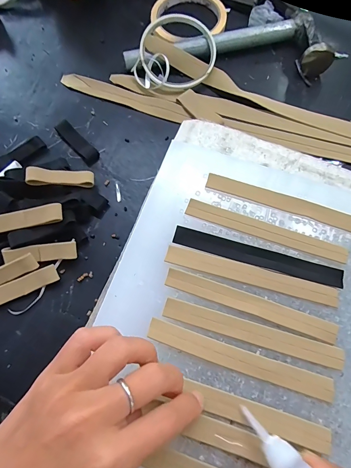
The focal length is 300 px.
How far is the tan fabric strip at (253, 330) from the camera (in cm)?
21.6
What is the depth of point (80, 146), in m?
0.32
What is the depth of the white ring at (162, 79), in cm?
34.0
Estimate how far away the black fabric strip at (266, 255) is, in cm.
23.6
